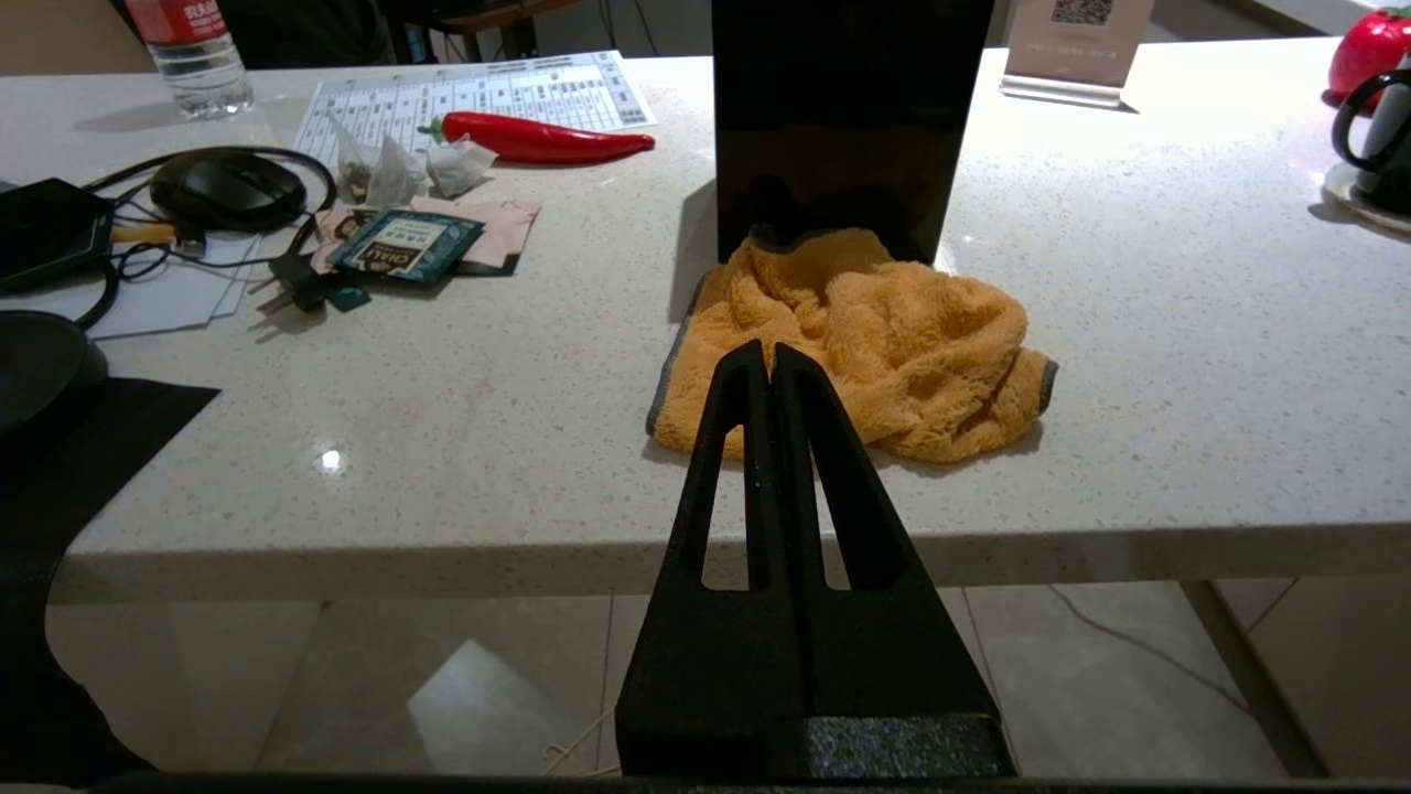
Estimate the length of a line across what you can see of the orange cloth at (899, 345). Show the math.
Physical size ~ 17.7 cm
Opposite edges: (682, 335), (1039, 352)
Apparent size = sqrt((1039 - 682)**2 + (352 - 335)**2) = 357 px
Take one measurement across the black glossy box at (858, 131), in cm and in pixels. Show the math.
Physical size ~ 13.2 cm
Opposite edges: (717, 131), (963, 131)
Apparent size = 963 - 717 = 246 px
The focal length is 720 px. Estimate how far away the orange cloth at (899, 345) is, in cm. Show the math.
Distance from the camera = focal length * physical size / apparent size = 720 * 17.7 / 357 = 35.7 cm
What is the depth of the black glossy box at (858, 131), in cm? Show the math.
Distance from the camera = focal length * physical size / apparent size = 720 * 13.2 / 246 = 38.6 cm
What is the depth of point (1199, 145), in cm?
55.9
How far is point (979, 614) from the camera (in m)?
1.22
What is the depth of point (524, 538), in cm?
30.3
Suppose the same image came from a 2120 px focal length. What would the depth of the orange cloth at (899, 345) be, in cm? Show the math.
Distance from the camera = focal length * physical size / apparent size = 2120 * 17.7 / 357 = 105.1 cm
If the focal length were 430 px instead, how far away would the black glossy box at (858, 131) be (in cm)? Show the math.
Distance from the camera = focal length * physical size / apparent size = 430 * 13.2 / 246 = 23.1 cm
